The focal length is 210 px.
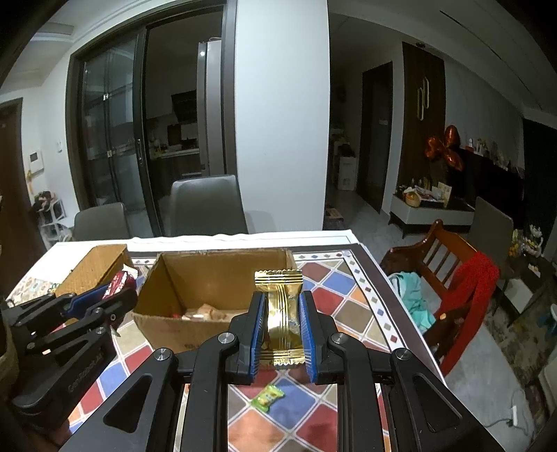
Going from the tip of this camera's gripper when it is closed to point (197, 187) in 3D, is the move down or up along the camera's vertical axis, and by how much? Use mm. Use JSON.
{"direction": "up", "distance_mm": 304}

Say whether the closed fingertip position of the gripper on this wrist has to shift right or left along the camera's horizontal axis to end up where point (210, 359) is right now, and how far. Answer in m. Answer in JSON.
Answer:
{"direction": "left", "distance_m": 0.025}

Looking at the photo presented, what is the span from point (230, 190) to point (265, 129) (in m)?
0.490

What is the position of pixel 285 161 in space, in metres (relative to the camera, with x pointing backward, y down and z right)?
(-1.327, -0.505, 0.028)

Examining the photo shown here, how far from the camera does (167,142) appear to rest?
125.01 inches

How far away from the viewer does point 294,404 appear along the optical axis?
0.836ft

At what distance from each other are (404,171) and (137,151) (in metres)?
2.663

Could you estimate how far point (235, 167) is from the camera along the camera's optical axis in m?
1.320

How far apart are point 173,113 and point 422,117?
3.694m

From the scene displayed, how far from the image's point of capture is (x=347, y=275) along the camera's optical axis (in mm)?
525

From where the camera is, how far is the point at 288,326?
0.345 ft

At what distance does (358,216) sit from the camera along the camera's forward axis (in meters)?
2.632

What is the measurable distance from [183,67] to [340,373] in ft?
12.984

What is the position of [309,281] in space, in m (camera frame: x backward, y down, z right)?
(-0.511, 0.102, 0.067)

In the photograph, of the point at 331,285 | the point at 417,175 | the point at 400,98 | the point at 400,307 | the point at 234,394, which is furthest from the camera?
the point at 417,175

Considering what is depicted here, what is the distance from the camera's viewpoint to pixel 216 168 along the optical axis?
148.2 centimetres

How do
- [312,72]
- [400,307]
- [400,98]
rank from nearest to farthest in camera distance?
[400,307] < [312,72] < [400,98]

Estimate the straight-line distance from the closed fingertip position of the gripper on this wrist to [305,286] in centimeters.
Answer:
37.6

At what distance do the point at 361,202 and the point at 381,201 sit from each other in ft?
1.452

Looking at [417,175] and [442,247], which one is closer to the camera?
[442,247]

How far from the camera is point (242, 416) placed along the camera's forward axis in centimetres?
23.4

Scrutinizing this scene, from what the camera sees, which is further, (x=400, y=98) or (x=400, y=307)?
(x=400, y=98)

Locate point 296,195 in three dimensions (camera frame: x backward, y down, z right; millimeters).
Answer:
(-1454, -302, 101)

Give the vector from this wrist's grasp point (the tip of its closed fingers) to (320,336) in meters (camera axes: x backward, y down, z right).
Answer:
(0.052, 0.002, 0.014)

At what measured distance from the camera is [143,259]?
580mm

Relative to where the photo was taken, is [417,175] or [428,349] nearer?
[428,349]

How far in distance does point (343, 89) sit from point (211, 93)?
9.892 ft
